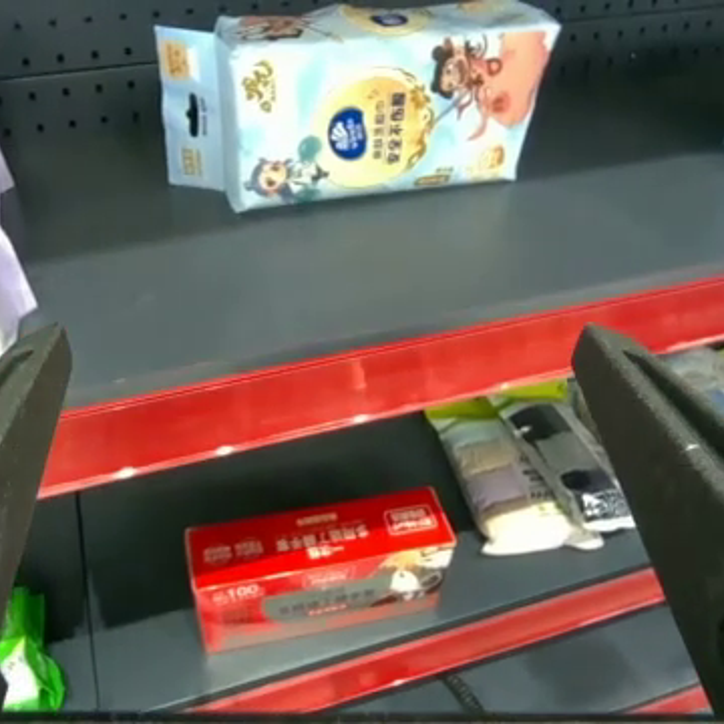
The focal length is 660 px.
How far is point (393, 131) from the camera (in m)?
0.415
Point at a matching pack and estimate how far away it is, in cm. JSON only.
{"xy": [358, 101], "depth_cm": 39.8}
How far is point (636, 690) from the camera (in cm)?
98.6
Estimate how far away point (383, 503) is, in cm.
61.6
